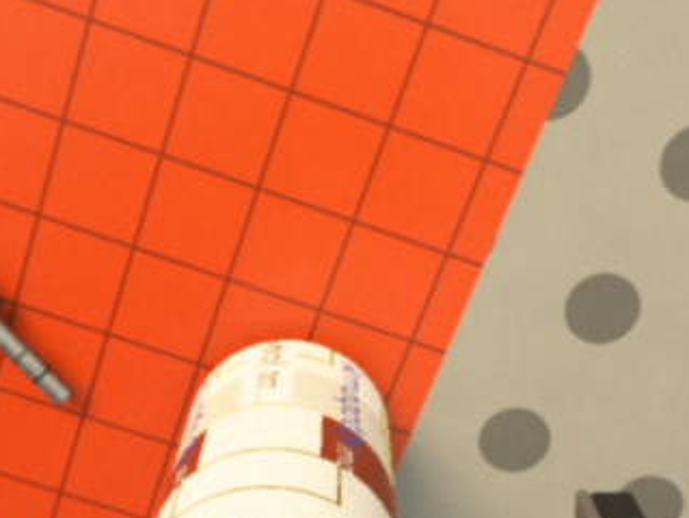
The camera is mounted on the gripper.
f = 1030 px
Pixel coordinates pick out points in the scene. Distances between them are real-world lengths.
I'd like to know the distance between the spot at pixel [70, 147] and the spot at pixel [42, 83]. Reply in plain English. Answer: About 0.7 inches apart.
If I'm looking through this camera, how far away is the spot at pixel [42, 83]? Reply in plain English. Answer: Somewhere near 10.0 inches.
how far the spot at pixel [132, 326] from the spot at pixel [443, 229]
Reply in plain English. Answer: Close to 3.4 inches.
